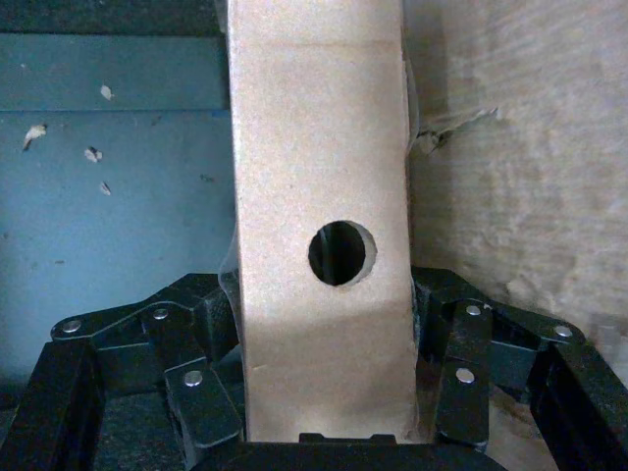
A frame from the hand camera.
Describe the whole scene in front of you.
Your black gripper jaws are on either side of a light brown cardboard piece with a round hole in it. To the left is a flat surface with a few small pale scraps on it. To the right is a rough, wrinkled brown surface with a torn spot.

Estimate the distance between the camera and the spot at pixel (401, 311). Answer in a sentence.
The spot at pixel (401, 311) sits 128 mm from the camera.

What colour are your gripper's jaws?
They are black.

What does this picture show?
It shows a brown cardboard piece with a round hole, sitting between the two jaws of your gripper.

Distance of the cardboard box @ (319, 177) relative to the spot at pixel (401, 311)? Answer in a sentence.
distance from the spot at pixel (401, 311) to the cardboard box @ (319, 177) is roughly 47 mm

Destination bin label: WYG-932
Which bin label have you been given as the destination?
WYG-932

